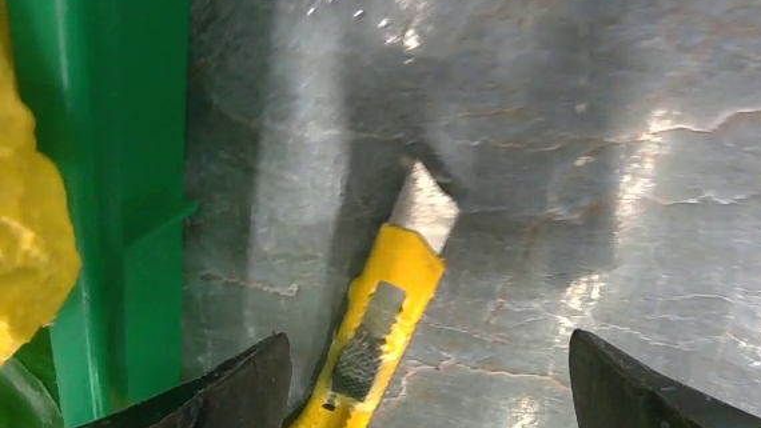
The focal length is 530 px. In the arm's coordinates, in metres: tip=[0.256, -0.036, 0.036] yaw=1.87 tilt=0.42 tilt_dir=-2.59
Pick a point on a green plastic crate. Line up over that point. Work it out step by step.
Green plastic crate: pixel (94, 187)
Going straight down, the gripper lands at: (437, 303)
Gap right in the image ≈ -0.059 m
Gap up in the image ≈ 0.057 m
Image right, in the arm's axes = (cos(yaw), sin(yaw)) = (cos(1.87), sin(1.87)) = (-0.295, 0.956)
Image up, in the arm's axes = (-sin(yaw), cos(yaw)) = (-0.956, -0.295)
Move = gap right · image right + gap up · image up = -0.059 · (-0.295, 0.956) + 0.057 · (-0.956, -0.295) = (-0.037, -0.073) m
New position = tip + move = (0.256, -0.036) + (-0.037, -0.073) = (0.219, -0.109) m
Length of the move = √((-0.037)² + (-0.073)²) = 0.082 m
Lined up before the move (within 0.02 m)? 0.082 ≥ 0.02, so no
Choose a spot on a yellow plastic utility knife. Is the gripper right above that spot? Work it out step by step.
Yellow plastic utility knife: pixel (363, 360)
Going straight down, the gripper lands at: (437, 303)
Gap right in the image ≈ -0.024 m
Gap up in the image ≈ -0.017 m
Image right, in the arm's axes = (cos(yaw), sin(yaw)) = (cos(1.87), sin(1.87)) = (-0.295, 0.956)
Image up, in the arm's axes = (-sin(yaw), cos(yaw)) = (-0.956, -0.295)
Move = gap right · image right + gap up · image up = -0.024 · (-0.295, 0.956) + (-0.017) · (-0.956, -0.295) = (0.023, -0.018) m
New position = tip + move = (0.256, -0.036) + (0.023, -0.018) = (0.279, -0.054) m
Length of the move = √(0.023² + (-0.018)²) = 0.029 m
Lined up (within 0.02 m)? 0.029 ≥ 0.02, so no
